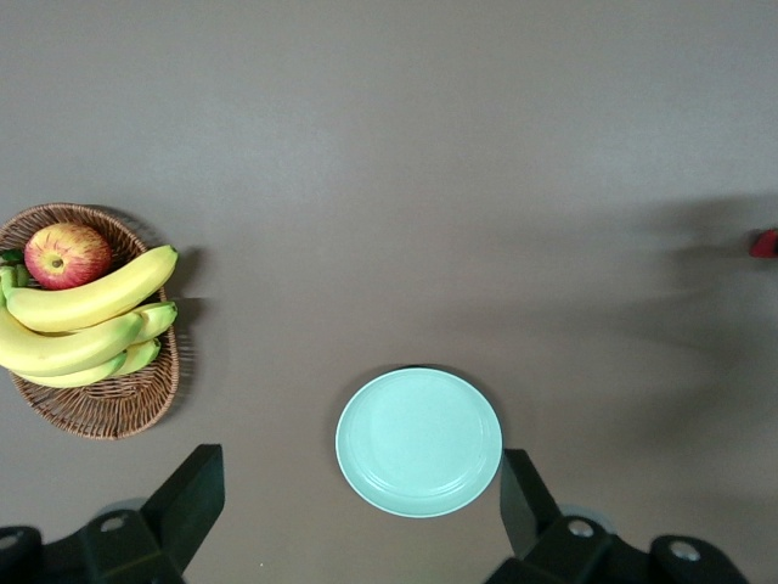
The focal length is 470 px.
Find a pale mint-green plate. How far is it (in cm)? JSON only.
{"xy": [417, 437], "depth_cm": 58.4}
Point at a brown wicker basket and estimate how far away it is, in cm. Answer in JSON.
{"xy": [112, 408], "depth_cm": 57.6}
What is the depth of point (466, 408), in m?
0.572
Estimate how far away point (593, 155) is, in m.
0.509
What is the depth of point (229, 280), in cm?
55.2
